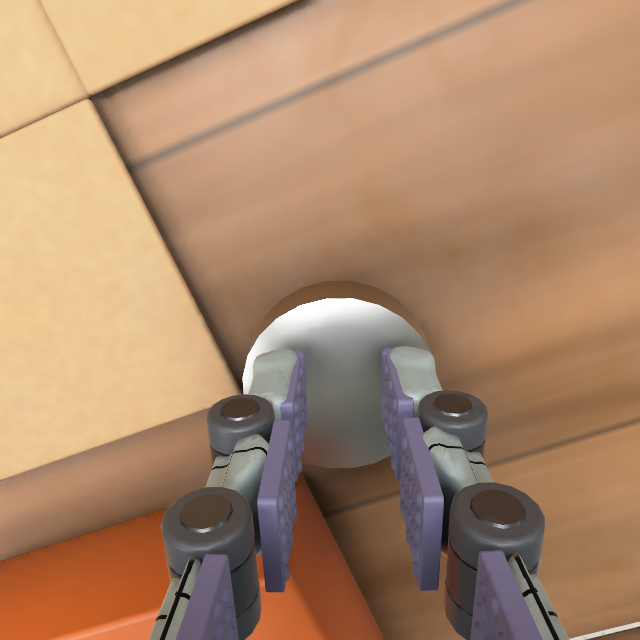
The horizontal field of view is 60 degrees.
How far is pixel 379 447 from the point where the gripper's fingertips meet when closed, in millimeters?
45

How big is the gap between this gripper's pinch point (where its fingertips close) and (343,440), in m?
0.04

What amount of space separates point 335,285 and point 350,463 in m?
0.06

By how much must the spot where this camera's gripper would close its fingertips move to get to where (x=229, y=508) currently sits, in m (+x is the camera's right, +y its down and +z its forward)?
(-0.021, 0.006, -0.045)

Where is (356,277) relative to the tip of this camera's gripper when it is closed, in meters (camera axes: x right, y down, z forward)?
(0.005, -0.038, 0.037)

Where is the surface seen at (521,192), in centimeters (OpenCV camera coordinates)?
(5.9, -3.7, 16.3)

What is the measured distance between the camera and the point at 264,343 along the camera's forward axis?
0.17 m

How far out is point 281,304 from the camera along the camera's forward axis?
0.565 ft

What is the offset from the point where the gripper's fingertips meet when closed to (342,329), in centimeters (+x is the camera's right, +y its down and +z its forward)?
(0.0, -2.2, 2.4)

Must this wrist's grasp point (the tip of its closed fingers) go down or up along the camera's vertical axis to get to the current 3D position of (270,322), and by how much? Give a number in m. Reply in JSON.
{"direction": "up", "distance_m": 0.024}

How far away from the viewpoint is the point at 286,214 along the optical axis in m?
0.17

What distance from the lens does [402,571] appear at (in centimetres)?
22.1

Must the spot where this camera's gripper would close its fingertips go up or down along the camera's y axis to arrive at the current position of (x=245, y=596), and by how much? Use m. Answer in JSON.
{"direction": "down", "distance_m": 0.021}

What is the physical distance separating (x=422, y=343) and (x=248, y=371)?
53mm

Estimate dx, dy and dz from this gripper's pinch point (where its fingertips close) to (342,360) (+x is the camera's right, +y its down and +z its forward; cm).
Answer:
(0.0, -1.3, 2.8)

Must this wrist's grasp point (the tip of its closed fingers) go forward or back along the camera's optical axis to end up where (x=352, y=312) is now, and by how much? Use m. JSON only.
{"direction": "forward", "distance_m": 0.023}

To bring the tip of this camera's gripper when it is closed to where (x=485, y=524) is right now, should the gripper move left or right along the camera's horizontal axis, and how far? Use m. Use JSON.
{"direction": "right", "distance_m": 0.020}

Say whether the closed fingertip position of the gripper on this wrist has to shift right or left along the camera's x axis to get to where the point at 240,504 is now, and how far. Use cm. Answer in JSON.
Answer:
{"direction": "left", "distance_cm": 2.0}

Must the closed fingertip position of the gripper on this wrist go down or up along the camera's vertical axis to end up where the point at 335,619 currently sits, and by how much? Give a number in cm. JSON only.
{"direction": "down", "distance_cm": 7.2}

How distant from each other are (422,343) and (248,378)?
5.4 centimetres
